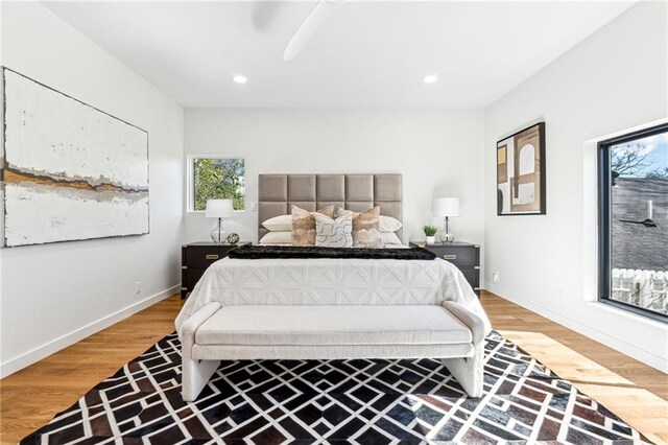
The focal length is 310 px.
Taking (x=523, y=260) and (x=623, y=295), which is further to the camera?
(x=523, y=260)

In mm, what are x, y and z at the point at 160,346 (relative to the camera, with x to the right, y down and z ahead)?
(-1429, 1017, 2531)

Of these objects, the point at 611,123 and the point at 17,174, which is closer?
the point at 17,174

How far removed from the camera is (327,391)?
74.2 inches

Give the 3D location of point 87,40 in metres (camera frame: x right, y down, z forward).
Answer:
(-2.20, -1.62, 2.74)

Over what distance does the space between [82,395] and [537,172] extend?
14.1 feet

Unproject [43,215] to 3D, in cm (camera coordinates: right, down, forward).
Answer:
(-216, -5, 229)

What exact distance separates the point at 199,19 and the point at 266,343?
2481 millimetres

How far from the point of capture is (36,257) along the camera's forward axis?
2.27 m

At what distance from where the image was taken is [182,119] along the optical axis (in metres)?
4.45

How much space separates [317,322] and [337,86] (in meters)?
2.88

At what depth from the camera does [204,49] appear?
2.88 meters

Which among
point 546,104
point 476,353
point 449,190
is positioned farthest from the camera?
point 449,190

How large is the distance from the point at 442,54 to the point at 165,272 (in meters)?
4.08

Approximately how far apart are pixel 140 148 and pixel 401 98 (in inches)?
127

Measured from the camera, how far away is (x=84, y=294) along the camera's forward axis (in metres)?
2.71

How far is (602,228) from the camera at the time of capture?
272cm

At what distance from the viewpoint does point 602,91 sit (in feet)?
8.43

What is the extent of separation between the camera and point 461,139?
4492 millimetres

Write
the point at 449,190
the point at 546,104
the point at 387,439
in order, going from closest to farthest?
the point at 387,439 < the point at 546,104 < the point at 449,190

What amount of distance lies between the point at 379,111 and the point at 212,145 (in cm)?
249

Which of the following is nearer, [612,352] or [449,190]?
[612,352]

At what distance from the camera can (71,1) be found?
2.26 metres
